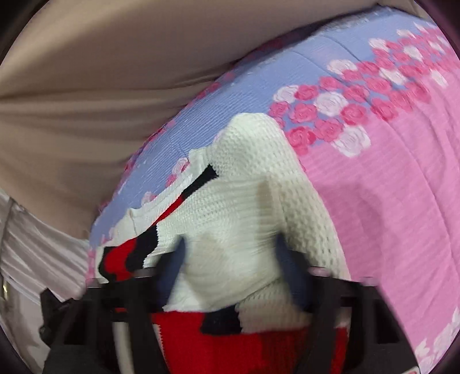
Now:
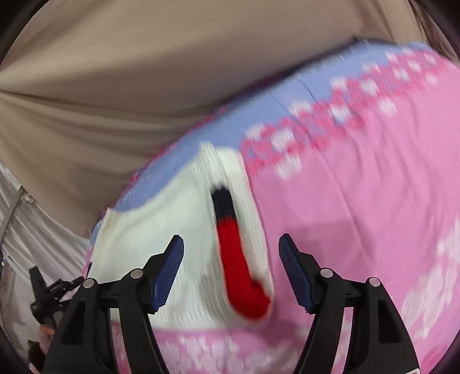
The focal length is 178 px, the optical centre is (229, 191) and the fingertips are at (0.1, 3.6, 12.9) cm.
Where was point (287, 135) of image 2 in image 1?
[336, 98]
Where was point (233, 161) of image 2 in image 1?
[274, 132]
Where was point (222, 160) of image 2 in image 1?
[259, 132]
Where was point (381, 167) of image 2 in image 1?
[457, 153]
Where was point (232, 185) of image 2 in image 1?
[277, 164]
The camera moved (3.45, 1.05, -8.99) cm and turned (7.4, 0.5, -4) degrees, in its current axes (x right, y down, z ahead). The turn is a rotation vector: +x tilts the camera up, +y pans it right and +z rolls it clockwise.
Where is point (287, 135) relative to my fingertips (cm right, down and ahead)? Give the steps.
Same point in image 1: (336, 98)
Lens distortion: too large to triangulate
Estimated depth ≈ 25.0 cm
Right of the camera ≈ 8.8 cm
Down from the camera ≈ -8.5 cm
From the fingertips = (right, down, depth) − fingertips = (8.8, -8.5, 25.0) − (0.1, 3.6, 12.9) = (8.7, -12.1, 12.1) cm
Between the fingers? no
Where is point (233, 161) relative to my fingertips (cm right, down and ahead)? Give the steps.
Same point in image 1: (274, 132)
Lens distortion: small
Corrected for the turn = (274, 132) rotated by (-7.4, -0.5, 4) degrees = (274, 160)
Shift in x = 274 − 233 = 41 px
Pixels from centre = 274 − 229 = 45 px
Depth = (focal length × move right − pixels from centre × move ahead) ÷ shift = (178 × 3.45 − 45 × (-8.99)) ÷ 41 = (614.1 − (-404.55)) ÷ 41 = 1018.65 ÷ 41 = 24.8 cm
Right of the camera = (x − centre x) × depth ÷ focal length = (233 − 229) × 24.8 ÷ 178 = 0.6 cm
Down from the camera = (y − centre y) × depth ÷ focal length = (161 − 191) × 24.8 ÷ 178 = -4.2 cm
From the fingertips = (right, down, depth) − fingertips = (0.6, -4.2, 24.8) − (0.1, 3.6, 12.9) = (0.5, -7.8, 11.9) cm
Between the fingers? no
